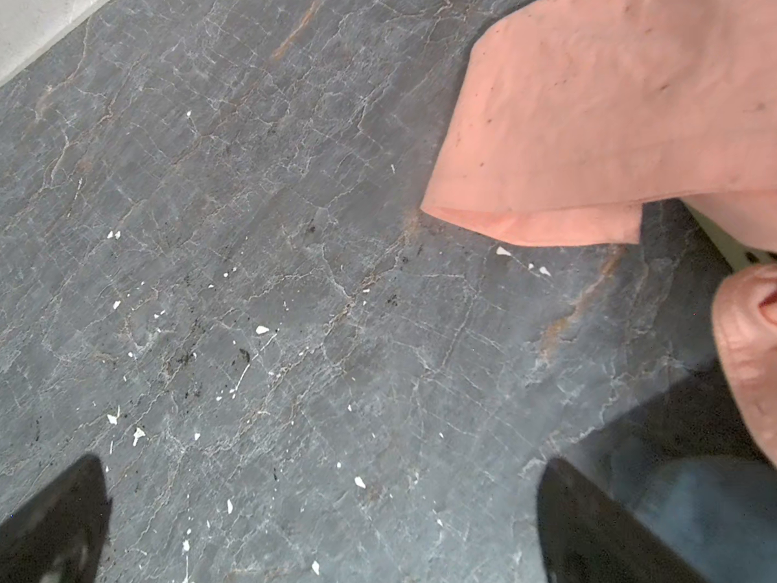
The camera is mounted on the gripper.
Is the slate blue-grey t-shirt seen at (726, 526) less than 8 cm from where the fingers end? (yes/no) No.
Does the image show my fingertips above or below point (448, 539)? The fingertips appear above point (448, 539) in the image.
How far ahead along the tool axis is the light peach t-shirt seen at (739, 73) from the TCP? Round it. Still 11 cm.
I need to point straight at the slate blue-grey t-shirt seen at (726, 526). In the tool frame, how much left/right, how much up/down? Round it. The sideways and vertical offset from the gripper's axis to the slate blue-grey t-shirt seen at (726, 526) is 16 cm right and 8 cm down.
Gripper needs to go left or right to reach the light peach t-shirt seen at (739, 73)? It's right for the light peach t-shirt seen at (739, 73).
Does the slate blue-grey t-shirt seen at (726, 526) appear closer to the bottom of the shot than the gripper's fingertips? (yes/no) Yes.
